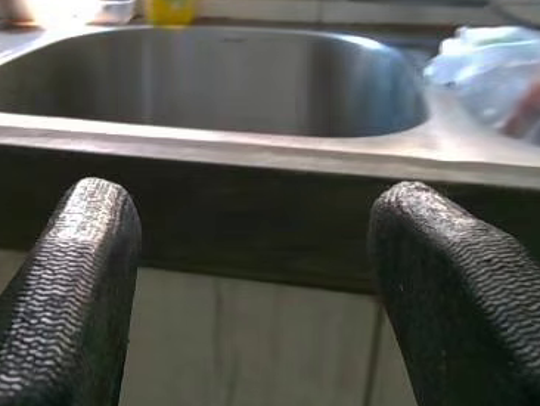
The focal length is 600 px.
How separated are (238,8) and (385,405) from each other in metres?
0.611

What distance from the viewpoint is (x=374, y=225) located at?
0.352 ft

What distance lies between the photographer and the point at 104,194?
0.298ft

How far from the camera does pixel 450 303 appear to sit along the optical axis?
0.256 ft

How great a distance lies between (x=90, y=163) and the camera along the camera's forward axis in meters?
0.372

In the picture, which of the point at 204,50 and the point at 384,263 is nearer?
the point at 384,263

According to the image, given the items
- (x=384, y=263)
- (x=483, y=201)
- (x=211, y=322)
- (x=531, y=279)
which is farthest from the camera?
(x=211, y=322)

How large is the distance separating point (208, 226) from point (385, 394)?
183 mm

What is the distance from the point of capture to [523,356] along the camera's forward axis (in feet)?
0.213

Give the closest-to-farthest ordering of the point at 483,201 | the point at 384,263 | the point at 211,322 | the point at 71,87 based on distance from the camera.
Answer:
the point at 384,263 → the point at 483,201 → the point at 211,322 → the point at 71,87

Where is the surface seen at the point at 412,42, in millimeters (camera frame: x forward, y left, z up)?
(756, -176, 201)

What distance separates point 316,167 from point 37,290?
0.305 m

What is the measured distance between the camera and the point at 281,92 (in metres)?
0.840

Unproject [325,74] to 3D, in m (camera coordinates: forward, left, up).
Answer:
(0.802, -0.073, 0.172)

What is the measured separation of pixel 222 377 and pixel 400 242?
15.42 inches

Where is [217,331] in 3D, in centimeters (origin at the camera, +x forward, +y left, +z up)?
(44.2, 3.9, -9.2)

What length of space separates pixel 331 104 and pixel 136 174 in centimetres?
47.8

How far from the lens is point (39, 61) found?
0.674 metres

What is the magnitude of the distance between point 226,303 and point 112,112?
0.473 metres

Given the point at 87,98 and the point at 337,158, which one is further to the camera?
the point at 87,98

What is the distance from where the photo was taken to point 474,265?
77 mm

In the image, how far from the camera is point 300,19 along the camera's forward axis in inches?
34.01

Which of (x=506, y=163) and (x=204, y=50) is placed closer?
(x=506, y=163)
